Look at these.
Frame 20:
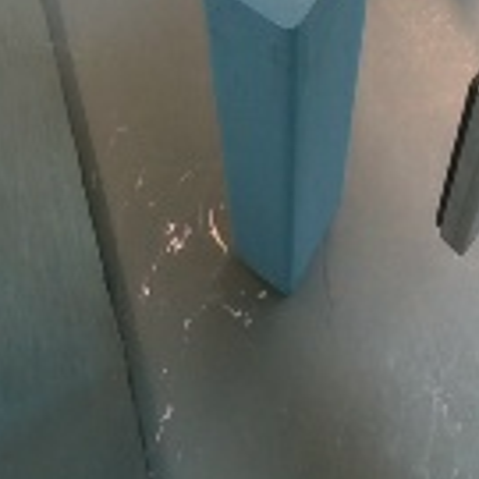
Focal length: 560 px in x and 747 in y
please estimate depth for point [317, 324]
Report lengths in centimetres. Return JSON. {"estimate_cm": 19.3}
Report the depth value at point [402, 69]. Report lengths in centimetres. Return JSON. {"estimate_cm": 23.0}
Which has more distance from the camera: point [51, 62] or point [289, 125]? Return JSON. {"estimate": "point [51, 62]"}
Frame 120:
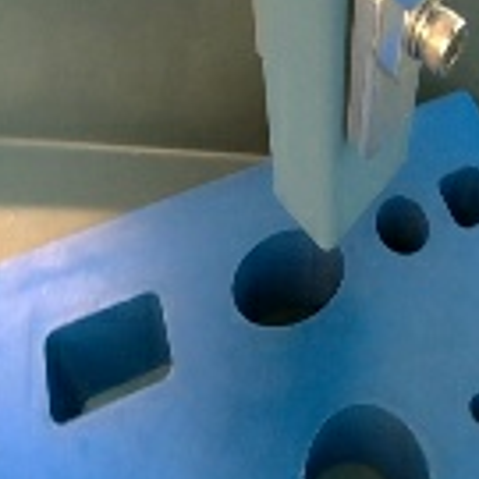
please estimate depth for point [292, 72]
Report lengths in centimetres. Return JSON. {"estimate_cm": 13.7}
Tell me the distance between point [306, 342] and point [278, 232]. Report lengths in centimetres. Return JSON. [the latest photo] {"estimate_cm": 3.8}
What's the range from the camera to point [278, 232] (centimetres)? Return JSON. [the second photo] {"estimate_cm": 22.9}
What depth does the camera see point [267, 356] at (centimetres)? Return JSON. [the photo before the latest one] {"estimate_cm": 19.0}
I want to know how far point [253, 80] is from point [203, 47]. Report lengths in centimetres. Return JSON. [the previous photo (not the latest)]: {"estimate_cm": 12.1}
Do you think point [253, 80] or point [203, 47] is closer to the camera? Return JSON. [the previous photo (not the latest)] {"estimate": "point [253, 80]"}
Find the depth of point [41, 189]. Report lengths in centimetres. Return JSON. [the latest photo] {"estimate_cm": 31.0}
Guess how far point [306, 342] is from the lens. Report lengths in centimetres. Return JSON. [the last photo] {"estimate_cm": 20.9}
